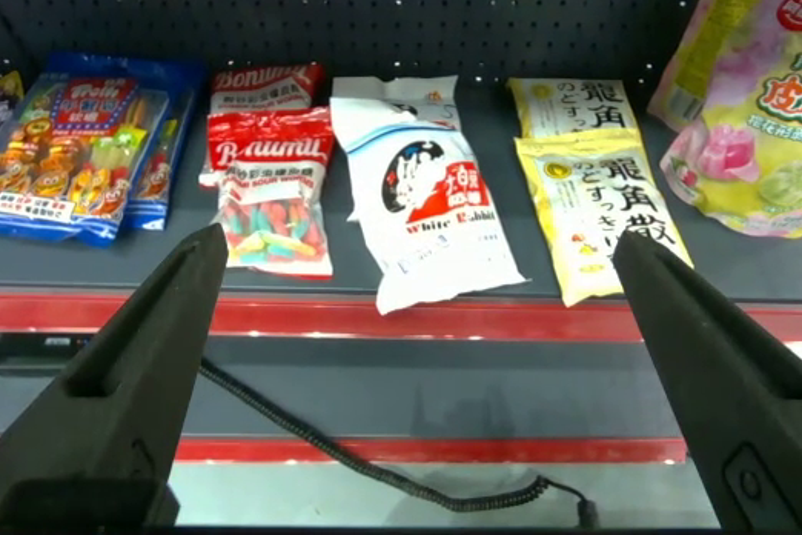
need width of the white packet near 426,212
Give it in millimeters. Roughly is fine. -> about 114 mm
The white packet near 426,212 is how far from the camera (millimeters)? Roughly is fine. -> about 445 mm
What would a ruler say the white packet near 426,212 is, lengthwise (millimeters)? Roughly is fine. -> about 176 mm
